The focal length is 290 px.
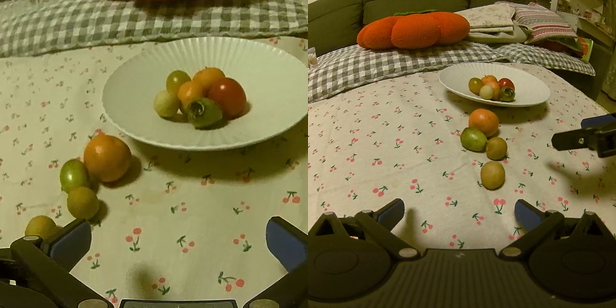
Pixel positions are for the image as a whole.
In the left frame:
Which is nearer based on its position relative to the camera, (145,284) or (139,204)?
(145,284)

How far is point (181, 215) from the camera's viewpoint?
21.2 centimetres

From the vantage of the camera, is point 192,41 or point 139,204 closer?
point 139,204

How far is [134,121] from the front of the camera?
0.257 m

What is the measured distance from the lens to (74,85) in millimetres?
387

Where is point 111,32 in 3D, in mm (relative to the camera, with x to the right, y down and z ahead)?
(-74, -204, 460)

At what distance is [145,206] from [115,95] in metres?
0.121

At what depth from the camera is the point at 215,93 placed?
267 millimetres

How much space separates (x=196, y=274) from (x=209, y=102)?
14.4cm

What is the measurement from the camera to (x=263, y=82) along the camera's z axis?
0.962 feet

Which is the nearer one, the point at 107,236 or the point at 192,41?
the point at 107,236

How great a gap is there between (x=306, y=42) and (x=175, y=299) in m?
0.370

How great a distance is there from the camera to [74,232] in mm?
112

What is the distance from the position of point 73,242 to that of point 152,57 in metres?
0.278

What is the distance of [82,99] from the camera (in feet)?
1.178

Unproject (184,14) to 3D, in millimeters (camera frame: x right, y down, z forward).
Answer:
(46, -227, 435)

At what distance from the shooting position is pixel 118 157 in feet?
0.778
